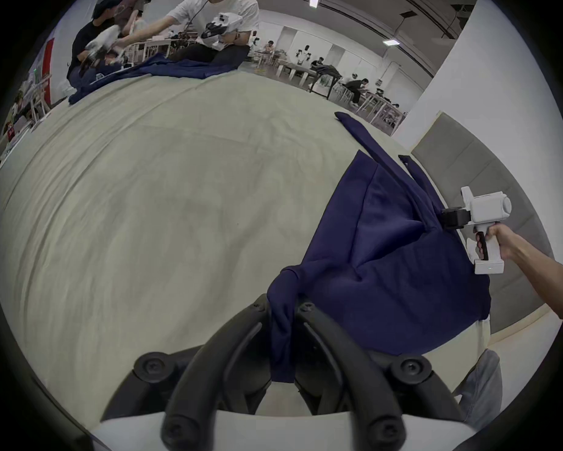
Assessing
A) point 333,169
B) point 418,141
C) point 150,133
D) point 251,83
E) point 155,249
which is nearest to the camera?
point 155,249

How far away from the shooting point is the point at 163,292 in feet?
0.35

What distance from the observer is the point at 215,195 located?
6.60 inches

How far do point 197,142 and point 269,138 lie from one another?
118mm

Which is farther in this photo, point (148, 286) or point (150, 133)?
point (150, 133)

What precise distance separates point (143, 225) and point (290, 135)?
0.914 feet

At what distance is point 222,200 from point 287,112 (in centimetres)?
34.2

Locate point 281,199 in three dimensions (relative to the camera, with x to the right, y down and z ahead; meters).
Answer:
(0.000, -0.030, 0.197)

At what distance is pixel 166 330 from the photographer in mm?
96

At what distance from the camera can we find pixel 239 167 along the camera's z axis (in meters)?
0.20

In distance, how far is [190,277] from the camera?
12.2 cm

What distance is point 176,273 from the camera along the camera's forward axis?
12.0cm

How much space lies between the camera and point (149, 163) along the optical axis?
0.16 metres

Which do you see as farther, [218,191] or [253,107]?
[253,107]

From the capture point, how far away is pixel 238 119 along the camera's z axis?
274 mm

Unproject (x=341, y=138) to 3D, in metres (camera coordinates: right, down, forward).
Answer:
(0.153, -0.225, 0.395)

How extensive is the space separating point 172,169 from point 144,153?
2.34 inches

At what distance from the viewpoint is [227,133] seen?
23.7cm

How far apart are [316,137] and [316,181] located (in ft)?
0.52

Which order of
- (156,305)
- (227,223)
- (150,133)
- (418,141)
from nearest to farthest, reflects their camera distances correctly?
(156,305)
(227,223)
(150,133)
(418,141)

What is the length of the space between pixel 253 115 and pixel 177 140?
0.570 ft

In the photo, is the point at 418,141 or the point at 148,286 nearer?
the point at 148,286

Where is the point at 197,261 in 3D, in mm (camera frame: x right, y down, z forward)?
(-70, 30, 131)
